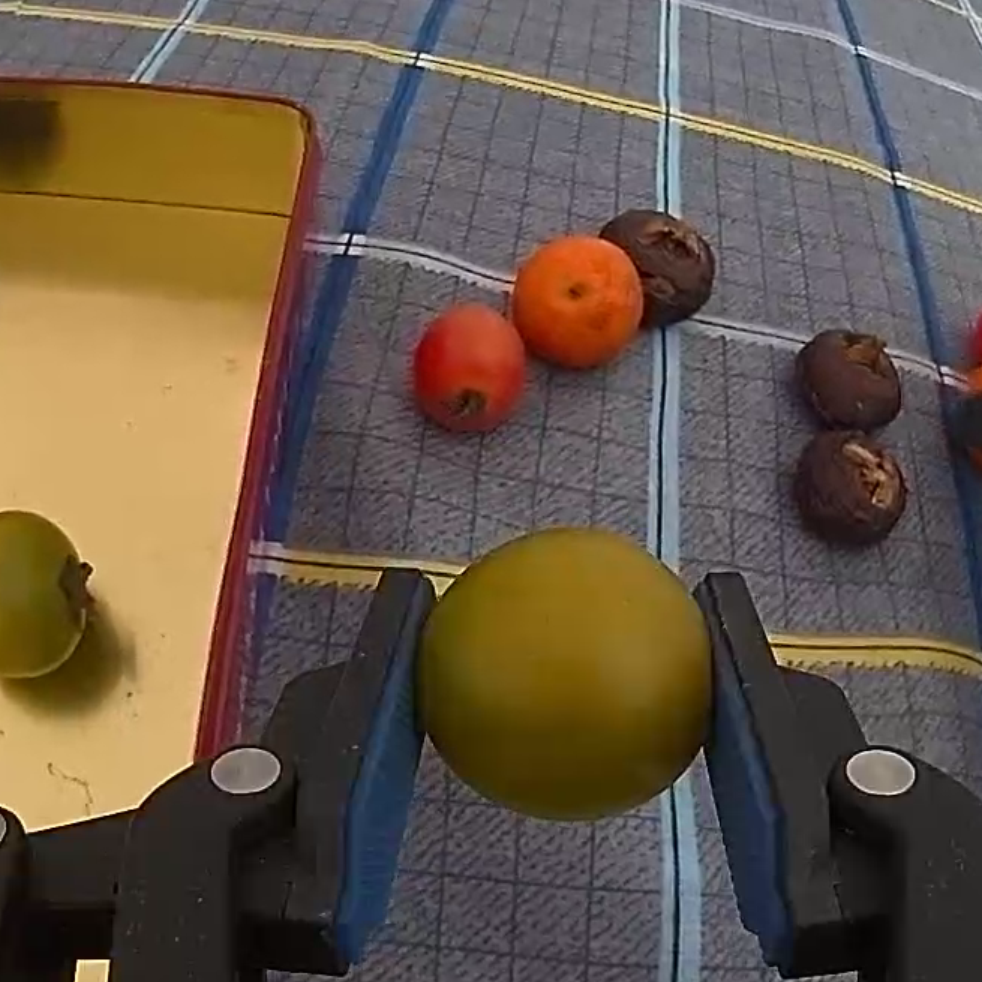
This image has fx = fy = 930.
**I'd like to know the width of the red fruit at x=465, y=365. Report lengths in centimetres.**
approx. 2.9 centimetres

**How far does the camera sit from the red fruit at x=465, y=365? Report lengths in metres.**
approx. 0.234 metres

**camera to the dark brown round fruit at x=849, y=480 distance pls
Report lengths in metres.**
approx. 0.245 metres

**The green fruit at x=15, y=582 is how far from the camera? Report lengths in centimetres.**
approx. 16.6 centimetres

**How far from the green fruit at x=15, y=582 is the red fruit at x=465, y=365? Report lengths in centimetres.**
approx. 12.2 centimetres

